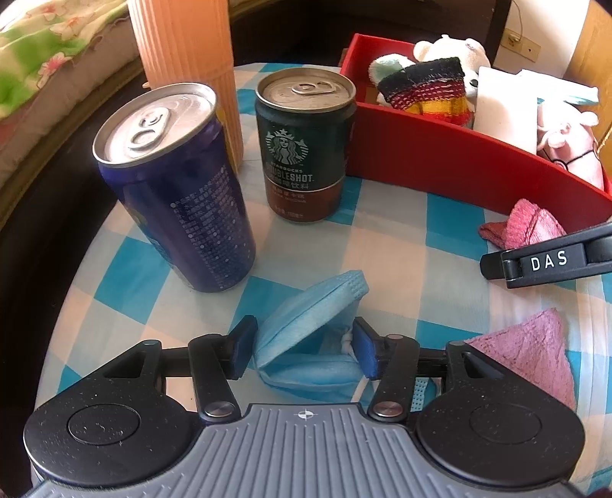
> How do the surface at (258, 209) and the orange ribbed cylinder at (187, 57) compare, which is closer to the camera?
The orange ribbed cylinder at (187, 57)
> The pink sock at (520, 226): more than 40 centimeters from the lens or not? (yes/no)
No
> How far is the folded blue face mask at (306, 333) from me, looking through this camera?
~12.2 centimeters
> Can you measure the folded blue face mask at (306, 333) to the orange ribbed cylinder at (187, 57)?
~16.1 centimeters
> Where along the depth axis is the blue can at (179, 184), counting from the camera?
~9.2 centimeters
